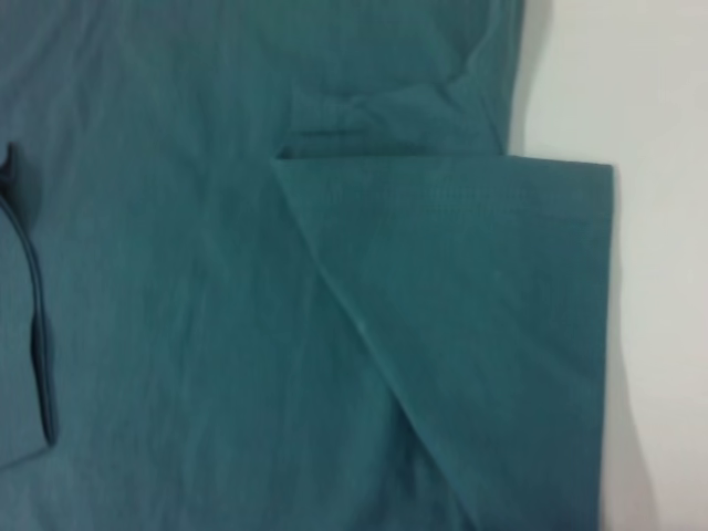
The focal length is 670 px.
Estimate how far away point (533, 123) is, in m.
0.26
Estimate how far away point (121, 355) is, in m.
0.29
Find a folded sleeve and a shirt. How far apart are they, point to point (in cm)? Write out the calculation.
Folded sleeve: pixel (499, 321), depth ≈ 23.5 cm
Shirt: pixel (199, 288), depth ≈ 29.1 cm
Gap across the image ≈ 11.9 cm
Depth gap = 29.1 − 23.5 = 5.6 cm
Straight-line distance = √(gap across the image² + depth gap²) = √(11.9² + 5.6²) = 13.2 cm
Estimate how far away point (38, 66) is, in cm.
39.0
